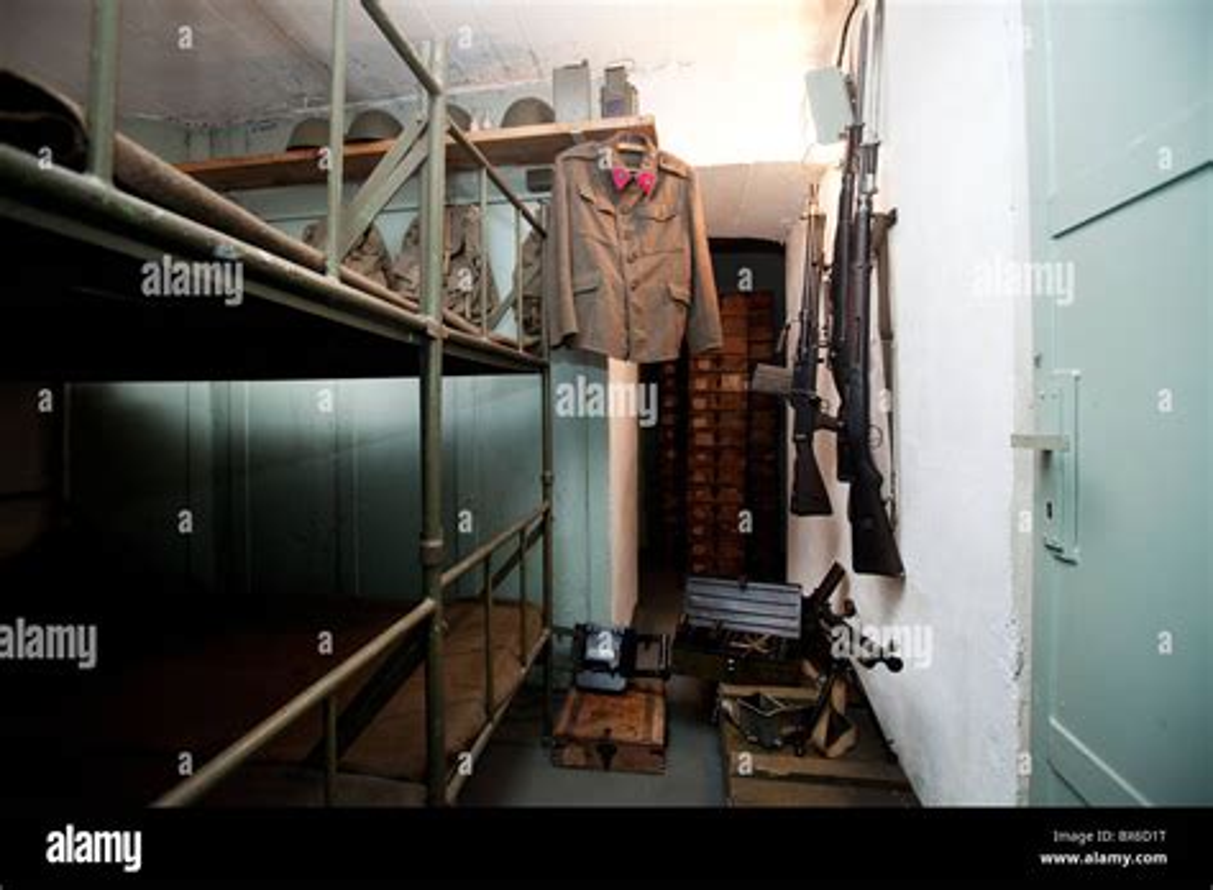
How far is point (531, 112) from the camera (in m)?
2.779
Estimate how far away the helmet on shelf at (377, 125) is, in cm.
285.3
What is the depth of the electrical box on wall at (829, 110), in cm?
234.8
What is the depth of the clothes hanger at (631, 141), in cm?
236.1
